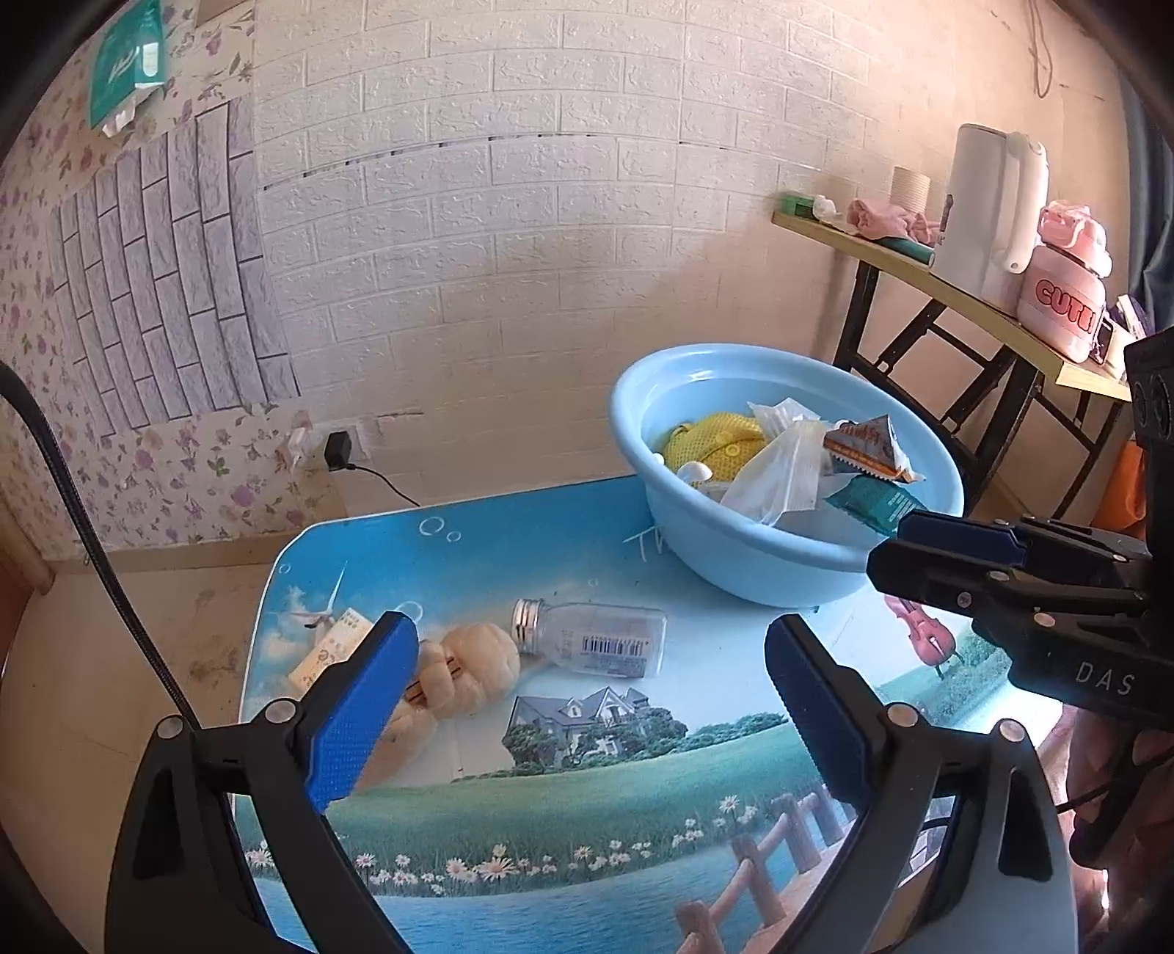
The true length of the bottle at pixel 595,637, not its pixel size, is 0.08 m.
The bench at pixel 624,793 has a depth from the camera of 0.19 m.
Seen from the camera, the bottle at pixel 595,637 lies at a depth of 0.23 m.
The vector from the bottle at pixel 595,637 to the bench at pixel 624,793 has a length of 0.08 m.
